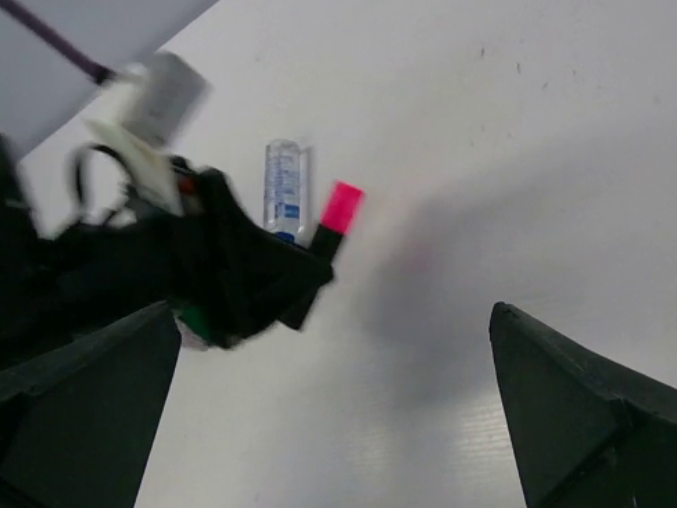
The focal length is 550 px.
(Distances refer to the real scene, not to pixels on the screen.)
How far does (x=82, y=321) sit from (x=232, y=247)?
0.258 feet

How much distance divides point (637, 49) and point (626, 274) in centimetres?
15.0

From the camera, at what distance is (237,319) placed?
296 millimetres

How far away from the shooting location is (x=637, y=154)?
32.2cm

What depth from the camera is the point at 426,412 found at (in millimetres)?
357

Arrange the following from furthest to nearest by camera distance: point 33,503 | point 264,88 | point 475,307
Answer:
1. point 264,88
2. point 475,307
3. point 33,503

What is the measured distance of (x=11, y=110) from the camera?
0.85 m

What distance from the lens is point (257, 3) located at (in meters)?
0.63

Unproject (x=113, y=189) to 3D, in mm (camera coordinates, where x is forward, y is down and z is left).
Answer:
(708, -83, 291)

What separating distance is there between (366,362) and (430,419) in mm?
65

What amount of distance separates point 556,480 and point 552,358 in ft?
0.07

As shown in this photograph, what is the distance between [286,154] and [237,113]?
0.14m

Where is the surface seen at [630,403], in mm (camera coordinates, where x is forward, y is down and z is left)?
(80, 22, -44)

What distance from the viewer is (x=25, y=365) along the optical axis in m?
0.10

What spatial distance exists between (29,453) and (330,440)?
1.085 ft

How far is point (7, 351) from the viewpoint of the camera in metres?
0.23

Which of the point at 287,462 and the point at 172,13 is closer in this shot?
the point at 287,462

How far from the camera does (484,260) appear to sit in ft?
1.19

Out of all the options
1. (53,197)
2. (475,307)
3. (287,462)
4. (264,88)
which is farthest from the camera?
(53,197)

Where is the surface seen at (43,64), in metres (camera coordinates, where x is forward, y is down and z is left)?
(0.778, -0.271, 0.421)

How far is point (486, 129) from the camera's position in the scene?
39.3 cm

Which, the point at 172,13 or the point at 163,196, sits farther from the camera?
the point at 172,13

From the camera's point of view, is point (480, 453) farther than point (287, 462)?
No
